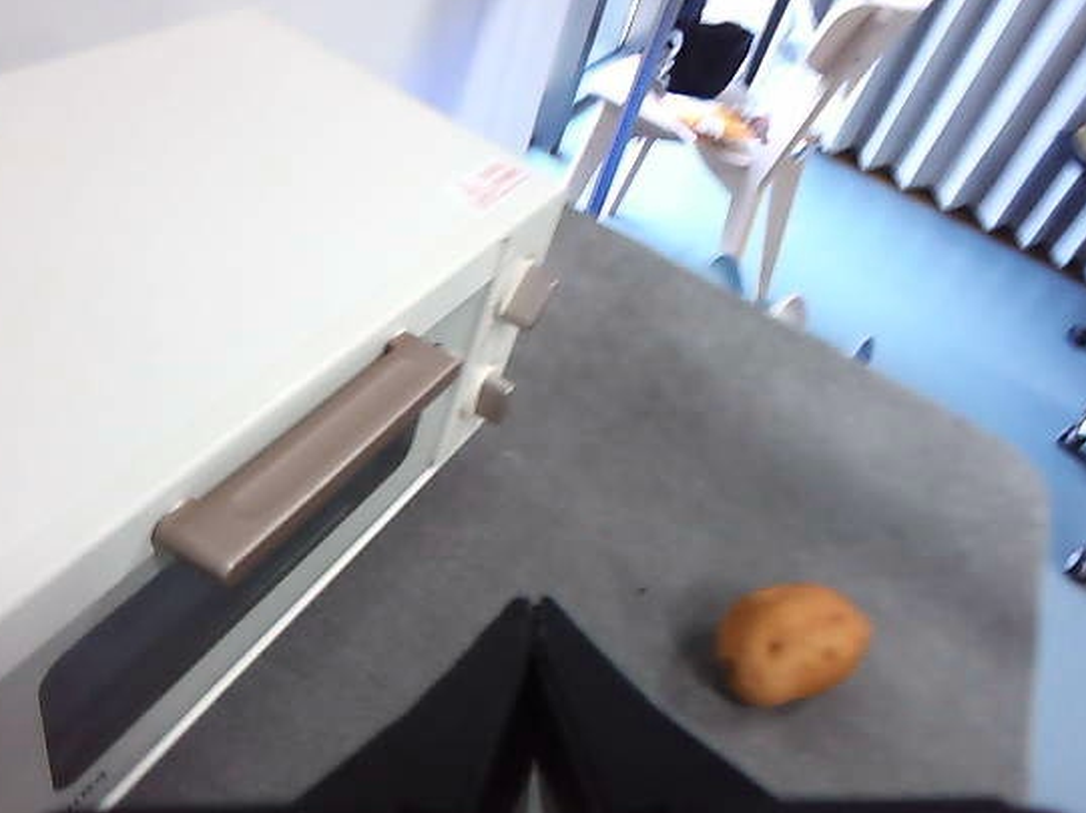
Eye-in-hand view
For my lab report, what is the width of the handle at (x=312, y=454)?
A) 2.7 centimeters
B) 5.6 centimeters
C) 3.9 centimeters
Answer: A
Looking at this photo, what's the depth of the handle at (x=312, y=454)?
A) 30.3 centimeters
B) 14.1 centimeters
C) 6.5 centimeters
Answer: A
